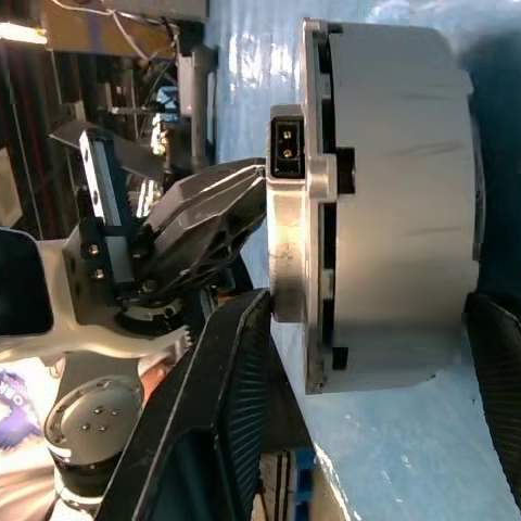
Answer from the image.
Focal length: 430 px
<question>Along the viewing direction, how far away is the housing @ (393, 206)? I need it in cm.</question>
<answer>About 8.2 centimetres from the camera.</answer>
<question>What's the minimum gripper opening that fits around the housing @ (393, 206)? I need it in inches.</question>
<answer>Looks like 1.7 inches.</answer>
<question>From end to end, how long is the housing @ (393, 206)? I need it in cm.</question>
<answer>around 8.5 centimetres</answer>
